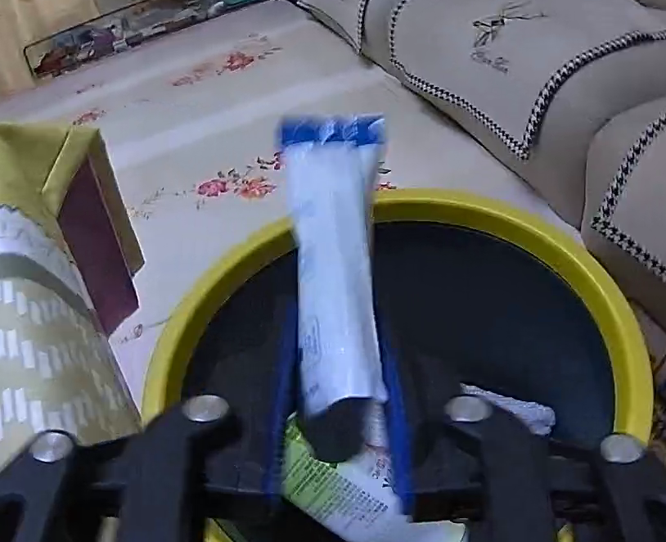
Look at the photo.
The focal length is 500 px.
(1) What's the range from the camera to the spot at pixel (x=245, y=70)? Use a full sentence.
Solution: Measured from the camera, the spot at pixel (x=245, y=70) is 1.56 meters away.
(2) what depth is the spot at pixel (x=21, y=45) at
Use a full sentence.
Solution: The spot at pixel (x=21, y=45) lies at roughly 2.10 meters from the camera.
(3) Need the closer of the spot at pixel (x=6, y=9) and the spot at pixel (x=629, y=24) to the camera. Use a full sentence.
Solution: Of the two, the spot at pixel (x=6, y=9) and the spot at pixel (x=629, y=24), the one nearest the camera is the spot at pixel (x=629, y=24).
